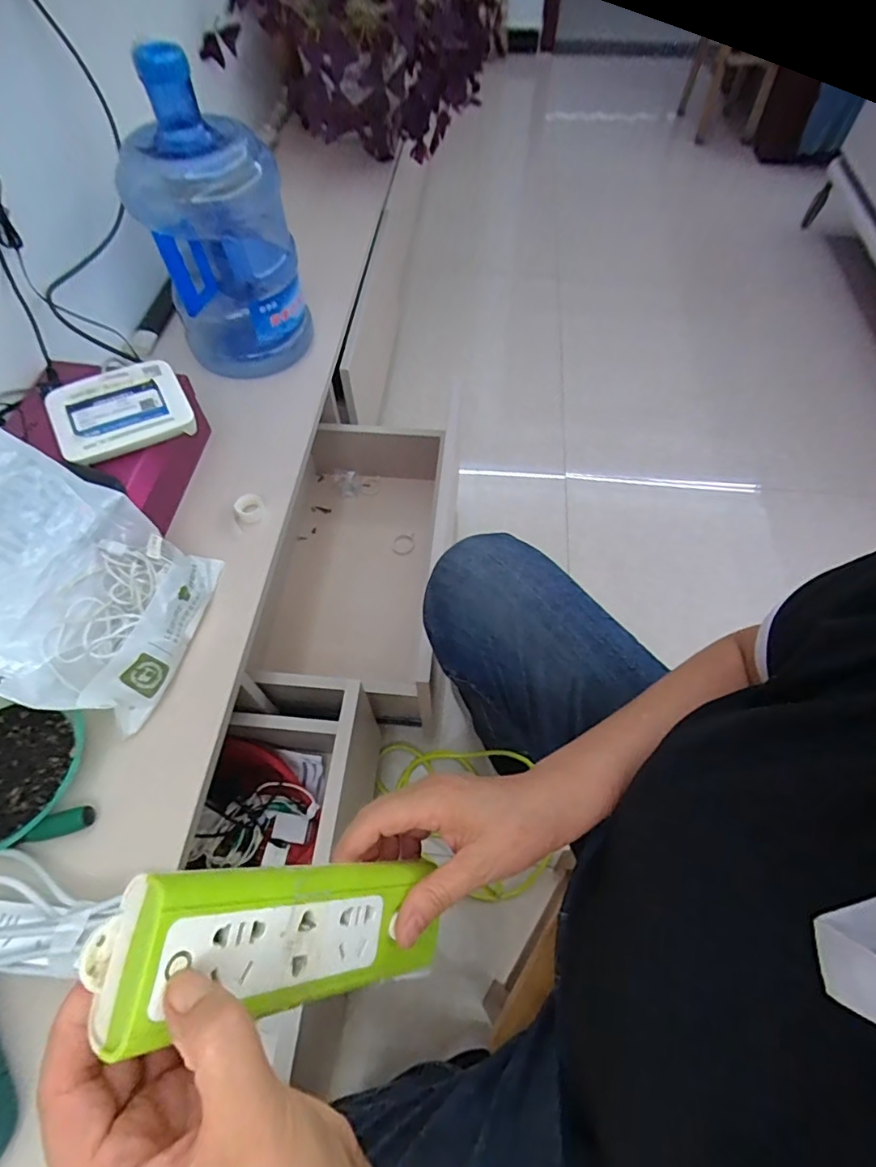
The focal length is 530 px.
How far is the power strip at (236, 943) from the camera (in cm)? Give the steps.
Edges: (78, 975), (435, 867)
True span ≈ 17.1 cm
Span in the image = sqrt((435 - 78)^2 + (975 - 867)^2) = 373 px
Depth = focal length * true span / span in the image = 530 * 17.1 / 373 = 24.3 cm
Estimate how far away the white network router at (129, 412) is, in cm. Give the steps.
Edges: (53, 433), (185, 394)
True span ≈ 16.5 cm
Span in the image = sqrt((185 - 53)^2 + (433 - 394)^2) = 138 px
Depth = focal length * true span / span in the image = 530 * 16.5 / 138 = 63.4 cm
